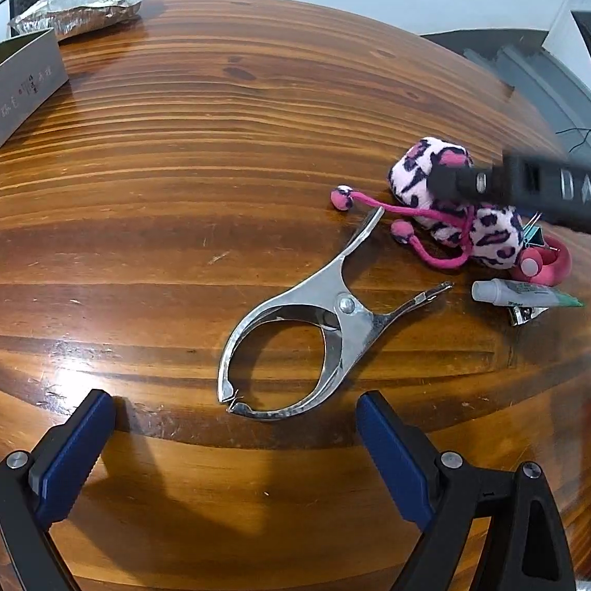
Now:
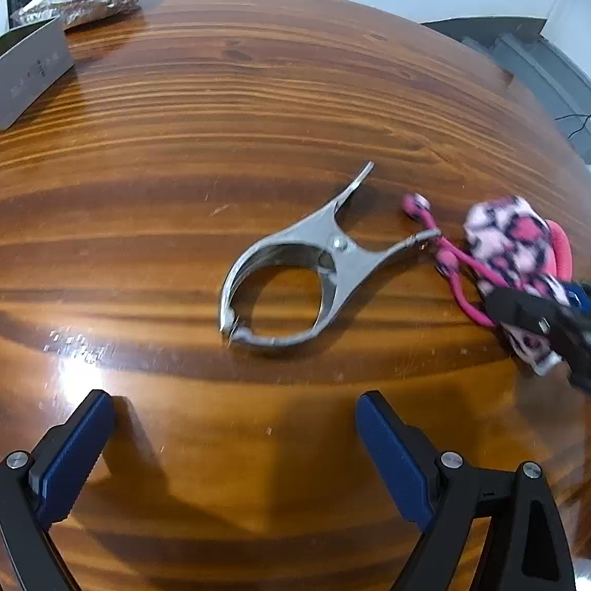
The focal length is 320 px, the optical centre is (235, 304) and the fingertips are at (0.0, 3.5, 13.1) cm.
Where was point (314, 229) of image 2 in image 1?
[320, 289]
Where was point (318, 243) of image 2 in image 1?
[323, 306]
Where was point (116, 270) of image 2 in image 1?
[109, 323]
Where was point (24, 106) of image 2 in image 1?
[15, 125]
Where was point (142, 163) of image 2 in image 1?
[137, 200]
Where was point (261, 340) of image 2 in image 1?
[259, 413]
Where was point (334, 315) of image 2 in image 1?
[338, 384]
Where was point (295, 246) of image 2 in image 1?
[299, 307]
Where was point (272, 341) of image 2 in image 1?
[271, 414]
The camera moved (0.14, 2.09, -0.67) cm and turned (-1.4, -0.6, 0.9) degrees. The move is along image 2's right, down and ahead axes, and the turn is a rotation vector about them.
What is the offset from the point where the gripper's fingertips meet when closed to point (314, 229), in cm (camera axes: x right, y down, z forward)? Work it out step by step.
In image 1: (320, 289)
Lens distortion: small
Without the rotation = (320, 289) rotated by (1.4, 0.6, -0.9) degrees = (323, 280)
Shift in y = 280 - 229 = 51 px
Pixels from centre = 280 - 304 = -24 px
Depth = (focal length * move down - pixels from centre * move ahead) / shift = (320 * 2.09 - (-24) * (-0.67)) / 51 = (668.8 - 16.08) / 51 = 652.72 / 51 = 12.8 cm
Right of the camera ≈ 3.3 cm
Down from the camera ≈ -3.1 cm
Offset = (right, down, depth) - fingertips = (3.3, -3.1, 12.8) - (0.0, 3.5, 13.1) = (3.3, -6.6, -0.3) cm
If I closed now, would that point be between the fingertips? no
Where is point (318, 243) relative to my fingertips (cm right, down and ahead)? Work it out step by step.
In image 1: (323, 306)
Lens distortion: small
Without the rotation = (323, 306) rotated by (1.4, 0.6, -0.9) degrees = (327, 297)
Shift in y = 297 - 243 = 54 px
Pixels from centre = 297 - 304 = -7 px
Depth = (focal length * move down - pixels from centre * move ahead) / shift = (320 * 2.09 - (-7) * (-0.67)) / 54 = (668.8 - 4.69) / 54 = 664.11 / 54 = 12.3 cm
Right of the camera = (x - centre x) * depth / focal length = (318 - 235) * 12.3 / 320 = 3.2 cm
Down from the camera = (y - centre y) * depth / focal length = (243 - 304) * 12.3 / 320 = -2.3 cm
Offset = (right, down, depth) - fingertips = (3.2, -2.3, 12.3) - (0.0, 3.5, 13.1) = (3.2, -5.8, -0.8) cm
If I closed now, would that point be between the fingertips? no
